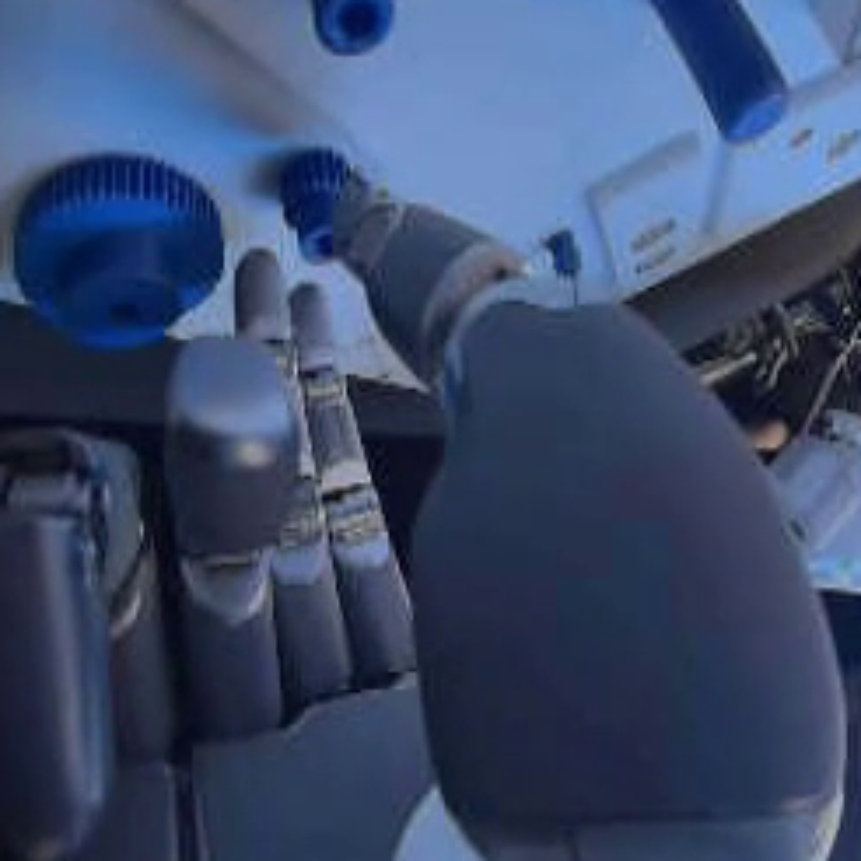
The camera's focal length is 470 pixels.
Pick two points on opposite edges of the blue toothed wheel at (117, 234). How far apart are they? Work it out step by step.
Real size: about 4.6 cm
Opposite edges: (117, 155), (117, 344)
Apparent size = 344 - 155 = 189 px
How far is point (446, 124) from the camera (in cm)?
13.1
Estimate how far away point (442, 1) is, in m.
0.090
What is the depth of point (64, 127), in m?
0.084
